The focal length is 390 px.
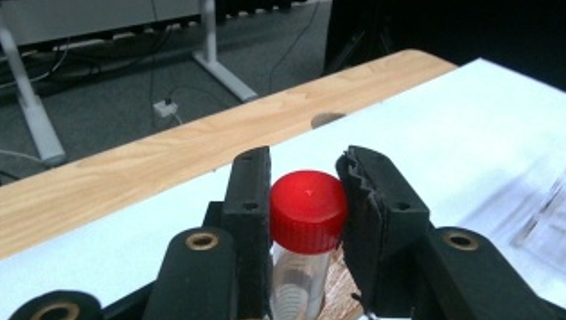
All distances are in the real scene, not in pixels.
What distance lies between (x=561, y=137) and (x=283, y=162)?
10.93 inches

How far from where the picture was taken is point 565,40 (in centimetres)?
89.4

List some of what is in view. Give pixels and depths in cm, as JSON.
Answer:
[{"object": "red-capped tube", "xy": [306, 213], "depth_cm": 8.5}]

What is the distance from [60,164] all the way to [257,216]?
53.13 inches

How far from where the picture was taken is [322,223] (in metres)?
0.084

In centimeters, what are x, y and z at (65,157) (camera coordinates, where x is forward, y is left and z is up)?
(123.5, 70.2, 0.8)

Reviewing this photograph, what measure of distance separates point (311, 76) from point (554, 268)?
5.158ft

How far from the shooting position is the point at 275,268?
0.093 metres

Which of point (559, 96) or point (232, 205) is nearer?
point (232, 205)

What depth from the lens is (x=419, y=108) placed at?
407mm

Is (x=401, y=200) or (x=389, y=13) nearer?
(x=401, y=200)

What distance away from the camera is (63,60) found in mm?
1700

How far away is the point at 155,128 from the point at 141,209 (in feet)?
3.876

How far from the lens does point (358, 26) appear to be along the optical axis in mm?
1427

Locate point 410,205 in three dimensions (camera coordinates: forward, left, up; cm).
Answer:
(7.4, -2.4, -0.9)

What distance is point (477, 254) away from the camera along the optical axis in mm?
66

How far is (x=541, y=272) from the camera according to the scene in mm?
254

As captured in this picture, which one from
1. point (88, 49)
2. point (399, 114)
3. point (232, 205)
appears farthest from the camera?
point (88, 49)
